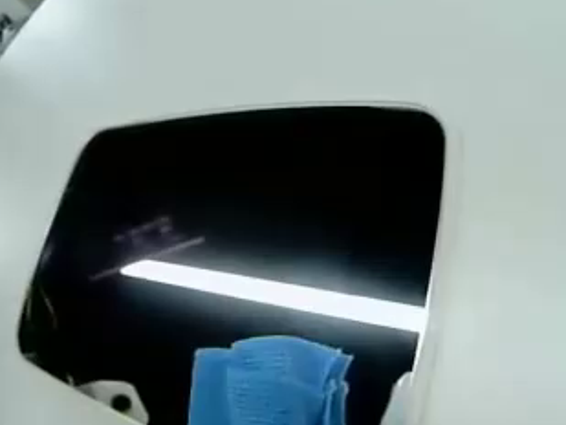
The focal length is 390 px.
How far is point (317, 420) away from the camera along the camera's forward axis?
99 millimetres

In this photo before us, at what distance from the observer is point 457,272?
0.131 metres

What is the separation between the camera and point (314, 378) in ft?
0.345

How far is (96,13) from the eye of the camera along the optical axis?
1.347 feet

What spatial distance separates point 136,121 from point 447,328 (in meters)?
0.224

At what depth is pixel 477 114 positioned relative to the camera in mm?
157

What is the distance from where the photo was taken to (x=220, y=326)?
15.0cm

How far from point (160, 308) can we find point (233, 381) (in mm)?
76

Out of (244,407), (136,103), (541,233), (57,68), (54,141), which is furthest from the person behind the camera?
(57,68)

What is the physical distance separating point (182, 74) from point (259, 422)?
0.748 ft

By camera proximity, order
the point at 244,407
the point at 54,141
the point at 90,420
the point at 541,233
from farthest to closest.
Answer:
the point at 54,141 > the point at 90,420 > the point at 541,233 > the point at 244,407

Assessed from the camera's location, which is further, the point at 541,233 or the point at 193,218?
the point at 193,218

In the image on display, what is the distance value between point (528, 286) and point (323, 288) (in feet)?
0.259

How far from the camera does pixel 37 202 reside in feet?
0.853

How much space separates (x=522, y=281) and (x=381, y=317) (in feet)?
0.185

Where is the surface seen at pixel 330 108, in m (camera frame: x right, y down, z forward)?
(0.023, -0.050, 0.180)

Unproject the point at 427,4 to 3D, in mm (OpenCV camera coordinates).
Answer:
(88, -132, 201)

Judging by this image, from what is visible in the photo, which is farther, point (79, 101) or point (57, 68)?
point (57, 68)

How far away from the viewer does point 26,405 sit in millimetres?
179

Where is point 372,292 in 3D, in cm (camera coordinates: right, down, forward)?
(3.3, 2.8, 13.4)

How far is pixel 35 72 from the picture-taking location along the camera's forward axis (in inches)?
16.30

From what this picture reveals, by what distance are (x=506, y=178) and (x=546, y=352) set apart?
0.230 ft
